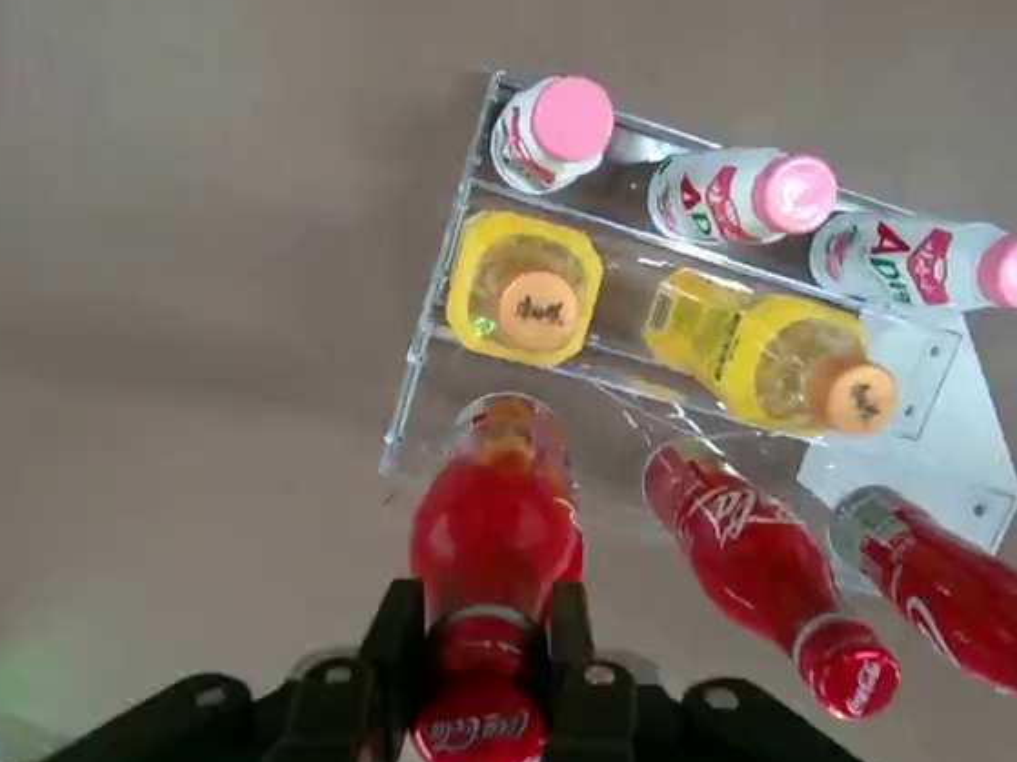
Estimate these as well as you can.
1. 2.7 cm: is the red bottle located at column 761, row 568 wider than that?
yes
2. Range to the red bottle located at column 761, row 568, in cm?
27.5 cm
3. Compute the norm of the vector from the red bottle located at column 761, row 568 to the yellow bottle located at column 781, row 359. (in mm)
89 mm
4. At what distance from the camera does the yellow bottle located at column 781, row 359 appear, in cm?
30.2 cm
